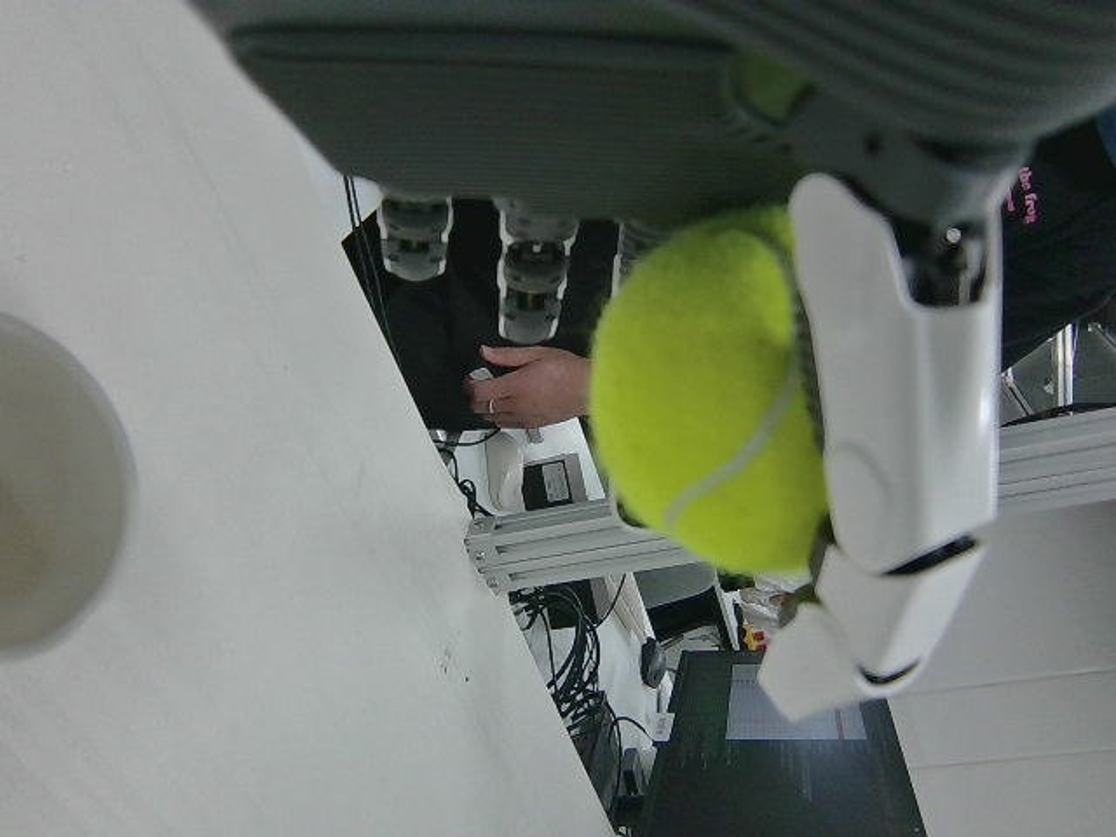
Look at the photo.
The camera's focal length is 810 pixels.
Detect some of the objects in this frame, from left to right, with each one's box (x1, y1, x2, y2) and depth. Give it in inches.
- white cup: [0, 314, 134, 652]; 9.9 in
- black monitor: [635, 652, 926, 837]; 41.4 in
- black computer mouse: [640, 638, 666, 689]; 57.7 in

